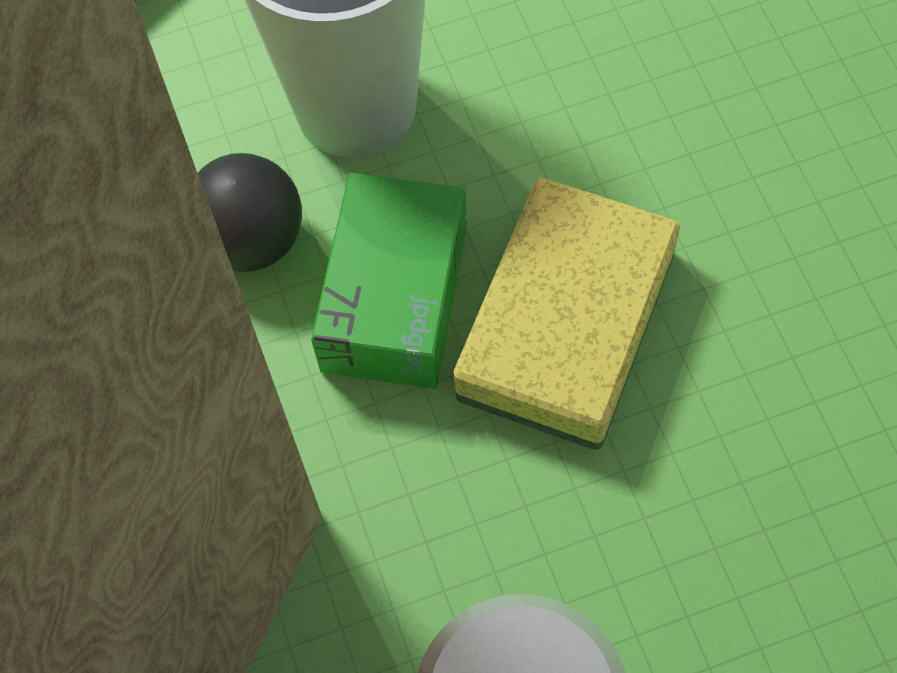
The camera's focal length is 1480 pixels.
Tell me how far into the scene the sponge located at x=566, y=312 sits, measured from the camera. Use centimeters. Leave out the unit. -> 52.1
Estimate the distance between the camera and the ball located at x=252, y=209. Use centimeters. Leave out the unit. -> 52.5
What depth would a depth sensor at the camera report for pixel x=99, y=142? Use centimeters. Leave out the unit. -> 26.1
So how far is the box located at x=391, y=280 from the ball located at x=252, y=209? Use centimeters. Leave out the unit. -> 5.6
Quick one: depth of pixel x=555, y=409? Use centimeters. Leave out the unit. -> 50.7
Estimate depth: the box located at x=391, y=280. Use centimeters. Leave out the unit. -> 52.2
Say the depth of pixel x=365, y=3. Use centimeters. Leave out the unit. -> 56.7
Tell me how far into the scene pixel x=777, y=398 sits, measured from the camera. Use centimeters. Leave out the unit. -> 53.1
